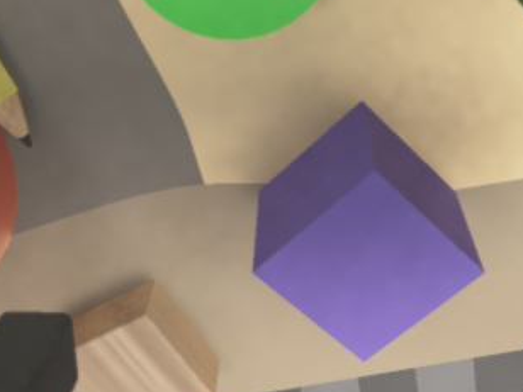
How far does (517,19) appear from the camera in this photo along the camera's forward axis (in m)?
0.150

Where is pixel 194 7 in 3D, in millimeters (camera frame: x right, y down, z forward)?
(-11, -31, 129)

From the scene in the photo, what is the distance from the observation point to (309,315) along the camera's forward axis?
0.150 metres

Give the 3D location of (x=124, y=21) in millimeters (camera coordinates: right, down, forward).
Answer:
(-27, -34, 154)

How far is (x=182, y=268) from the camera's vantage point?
0.601 ft

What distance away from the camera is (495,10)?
5.89 inches

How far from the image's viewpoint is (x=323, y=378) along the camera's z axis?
199 mm

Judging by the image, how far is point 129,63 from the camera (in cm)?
15.8

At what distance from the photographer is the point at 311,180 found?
153 mm

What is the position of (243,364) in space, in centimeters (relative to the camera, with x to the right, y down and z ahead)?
(-0.4, 4.2, 19.7)

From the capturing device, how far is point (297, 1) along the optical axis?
0.420ft

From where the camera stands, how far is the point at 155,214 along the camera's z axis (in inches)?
6.93
